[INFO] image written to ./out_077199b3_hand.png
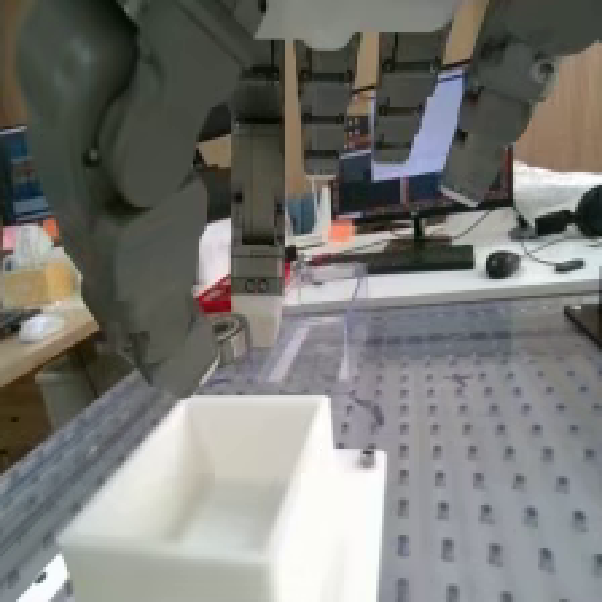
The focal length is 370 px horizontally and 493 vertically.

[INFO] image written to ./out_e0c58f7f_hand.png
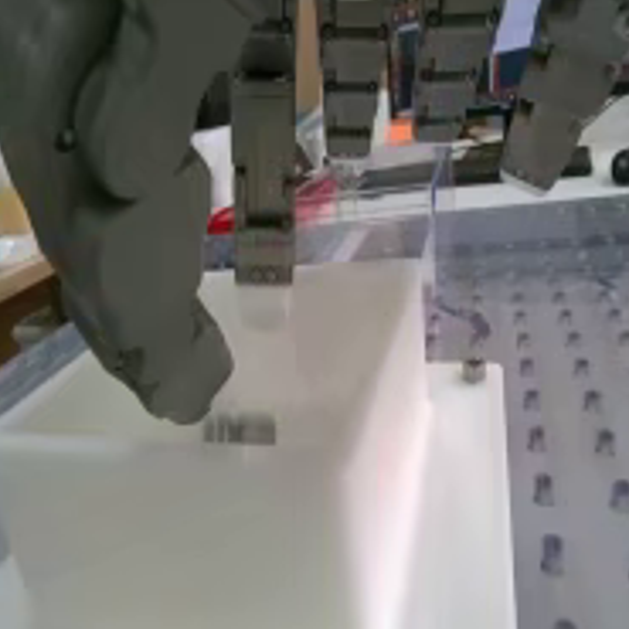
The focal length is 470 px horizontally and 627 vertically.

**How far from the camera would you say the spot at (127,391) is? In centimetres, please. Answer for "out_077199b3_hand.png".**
47.3 centimeters

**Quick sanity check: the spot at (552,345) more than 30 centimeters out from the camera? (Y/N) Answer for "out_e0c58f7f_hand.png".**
N

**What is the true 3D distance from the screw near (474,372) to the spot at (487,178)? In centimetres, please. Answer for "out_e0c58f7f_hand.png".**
74.1 centimeters

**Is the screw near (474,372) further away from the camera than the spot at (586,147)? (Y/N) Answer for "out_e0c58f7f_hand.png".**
N

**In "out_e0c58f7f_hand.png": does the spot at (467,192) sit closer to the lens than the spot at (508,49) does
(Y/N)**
Y

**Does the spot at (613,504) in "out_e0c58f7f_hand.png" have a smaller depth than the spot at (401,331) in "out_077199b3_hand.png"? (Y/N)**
Y

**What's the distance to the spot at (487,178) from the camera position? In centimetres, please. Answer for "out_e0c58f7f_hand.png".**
88.8 centimeters

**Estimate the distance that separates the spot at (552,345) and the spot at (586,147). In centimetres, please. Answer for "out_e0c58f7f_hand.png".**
82.0 centimeters

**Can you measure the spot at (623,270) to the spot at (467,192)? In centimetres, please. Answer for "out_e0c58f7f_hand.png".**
56.9 centimeters

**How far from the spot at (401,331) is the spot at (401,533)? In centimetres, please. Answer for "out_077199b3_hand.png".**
28.7 centimeters

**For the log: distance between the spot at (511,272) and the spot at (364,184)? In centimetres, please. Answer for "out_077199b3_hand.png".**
53.2 centimeters

